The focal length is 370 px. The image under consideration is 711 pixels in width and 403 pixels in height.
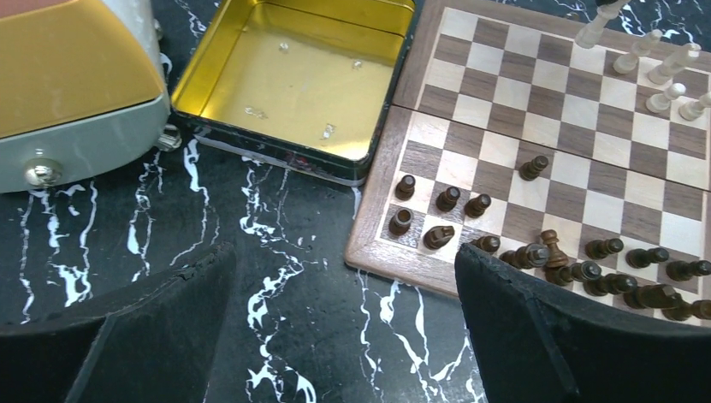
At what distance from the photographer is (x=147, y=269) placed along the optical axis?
12.13 inches

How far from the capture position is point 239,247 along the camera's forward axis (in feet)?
1.033

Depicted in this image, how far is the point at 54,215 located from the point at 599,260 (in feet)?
1.515

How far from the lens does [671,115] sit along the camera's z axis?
0.327 meters

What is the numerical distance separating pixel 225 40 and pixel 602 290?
0.387 metres

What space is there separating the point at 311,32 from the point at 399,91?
4.77 inches

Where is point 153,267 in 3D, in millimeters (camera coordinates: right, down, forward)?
(-171, 56, 309)

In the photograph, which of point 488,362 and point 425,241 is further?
point 425,241

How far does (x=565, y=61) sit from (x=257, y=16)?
1.002 feet

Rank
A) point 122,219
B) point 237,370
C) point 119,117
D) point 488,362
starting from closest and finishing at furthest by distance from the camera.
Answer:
point 488,362, point 119,117, point 237,370, point 122,219

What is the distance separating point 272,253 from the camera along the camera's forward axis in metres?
0.313

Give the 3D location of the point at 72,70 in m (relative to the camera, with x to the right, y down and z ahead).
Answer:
(-0.162, -0.075, 0.208)

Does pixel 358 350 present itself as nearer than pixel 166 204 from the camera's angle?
Yes

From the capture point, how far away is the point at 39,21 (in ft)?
0.585

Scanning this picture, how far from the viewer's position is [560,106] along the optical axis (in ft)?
1.081

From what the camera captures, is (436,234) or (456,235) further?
(456,235)

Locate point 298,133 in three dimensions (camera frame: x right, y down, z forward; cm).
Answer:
(-5.3, -6.2, 34.3)

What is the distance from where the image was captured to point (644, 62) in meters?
0.345

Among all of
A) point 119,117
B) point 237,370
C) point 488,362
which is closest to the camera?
point 488,362

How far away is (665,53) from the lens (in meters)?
0.348

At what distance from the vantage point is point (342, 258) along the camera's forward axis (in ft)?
1.025

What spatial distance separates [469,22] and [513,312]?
335 mm

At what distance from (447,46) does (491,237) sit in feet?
0.631
